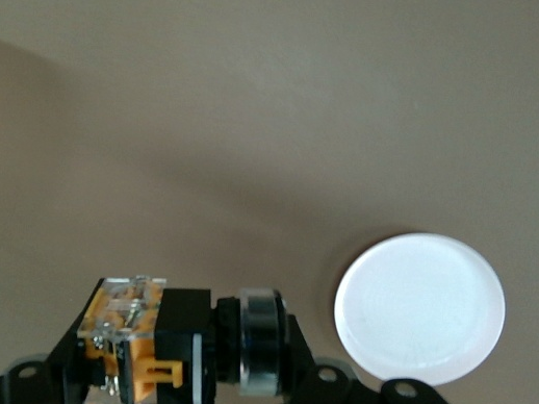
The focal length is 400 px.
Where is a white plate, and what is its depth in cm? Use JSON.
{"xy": [419, 307], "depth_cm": 47.1}
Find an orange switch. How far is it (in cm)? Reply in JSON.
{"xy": [155, 347], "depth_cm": 11.9}
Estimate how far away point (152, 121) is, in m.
0.48
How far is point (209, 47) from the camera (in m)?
0.46
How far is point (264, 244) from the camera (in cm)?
48.5
